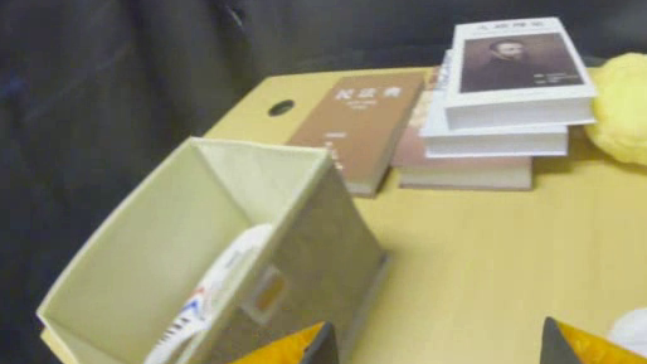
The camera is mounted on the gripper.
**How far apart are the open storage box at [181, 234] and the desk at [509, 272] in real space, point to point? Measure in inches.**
13.7 inches

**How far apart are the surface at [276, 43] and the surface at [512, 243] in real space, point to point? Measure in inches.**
34.4 inches

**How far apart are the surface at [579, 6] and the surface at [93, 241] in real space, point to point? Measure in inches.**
33.5 inches

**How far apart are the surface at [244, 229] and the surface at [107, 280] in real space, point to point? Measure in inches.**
7.5 inches

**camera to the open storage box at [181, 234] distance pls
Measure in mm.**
442 millimetres

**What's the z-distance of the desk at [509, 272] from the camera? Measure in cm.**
36.0 centimetres

